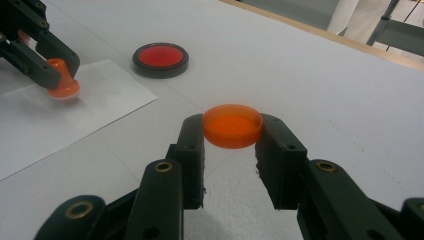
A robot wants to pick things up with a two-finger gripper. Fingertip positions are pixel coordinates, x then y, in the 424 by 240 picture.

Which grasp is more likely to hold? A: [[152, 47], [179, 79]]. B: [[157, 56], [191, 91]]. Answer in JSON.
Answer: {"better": "A", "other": "finger_hits_object"}

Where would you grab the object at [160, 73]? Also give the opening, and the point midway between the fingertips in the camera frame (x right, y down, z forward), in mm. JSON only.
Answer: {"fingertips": [[124, 63], [196, 60]], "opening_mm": 90, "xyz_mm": [-64, -73, 278]}

